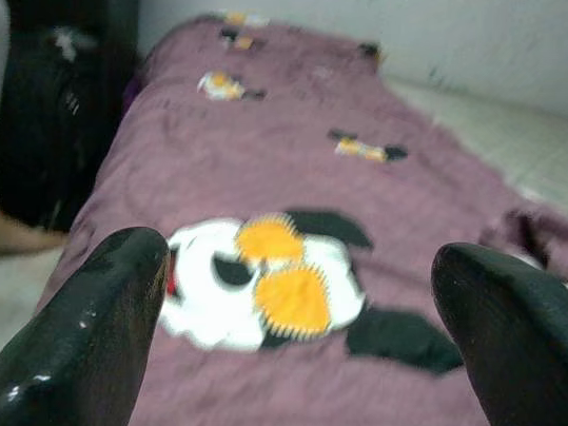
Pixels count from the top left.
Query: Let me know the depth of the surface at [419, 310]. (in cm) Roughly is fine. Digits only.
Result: 36
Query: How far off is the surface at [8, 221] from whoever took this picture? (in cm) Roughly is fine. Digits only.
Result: 85
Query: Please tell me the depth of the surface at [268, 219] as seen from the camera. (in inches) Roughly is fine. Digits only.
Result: 17
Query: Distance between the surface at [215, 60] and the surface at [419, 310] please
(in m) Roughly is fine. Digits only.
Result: 0.83
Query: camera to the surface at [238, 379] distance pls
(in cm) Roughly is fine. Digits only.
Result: 25
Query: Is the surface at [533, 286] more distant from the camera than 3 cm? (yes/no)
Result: Yes.
